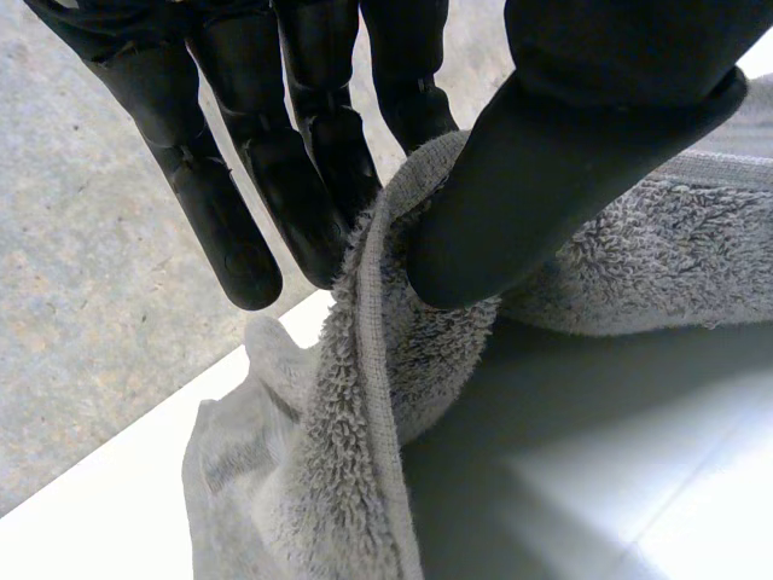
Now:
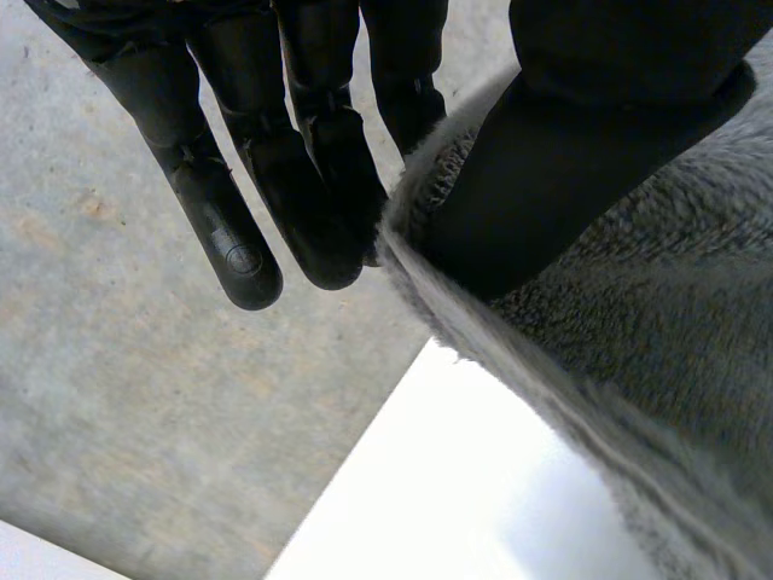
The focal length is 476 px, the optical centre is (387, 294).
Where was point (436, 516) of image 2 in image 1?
[125, 511]
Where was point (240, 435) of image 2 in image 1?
out of view
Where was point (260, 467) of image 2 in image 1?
[5, 424]
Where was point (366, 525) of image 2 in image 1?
[75, 508]
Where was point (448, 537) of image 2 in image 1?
[119, 533]
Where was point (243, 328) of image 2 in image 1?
[38, 276]
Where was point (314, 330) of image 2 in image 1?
[117, 303]
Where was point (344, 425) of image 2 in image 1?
[118, 407]
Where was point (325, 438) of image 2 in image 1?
[92, 413]
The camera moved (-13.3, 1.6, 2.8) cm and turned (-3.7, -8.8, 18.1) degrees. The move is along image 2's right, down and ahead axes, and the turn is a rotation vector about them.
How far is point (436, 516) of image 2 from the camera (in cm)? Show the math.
In image 1: (125, 511)
Lens distortion: small
Without the rotation = (125, 511) rotated by (3.7, 8.8, -18.1) degrees = (285, 517)
Shift in x = 285 - 436 = -151 px
Pixels from centre = 285 - 387 = -102 px
Depth = (focal length * move right - pixels from centre * move ahead) / shift = (476 * (-13.3) - (-102) * 2.8) / (-151) = (-6330.8 - (-285.6)) / (-151) = -6045.2 / (-151) = 40.0 cm
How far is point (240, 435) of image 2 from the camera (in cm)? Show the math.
In image 1: out of view, so can't triangulate
Estimated depth ≈ 57.2 cm
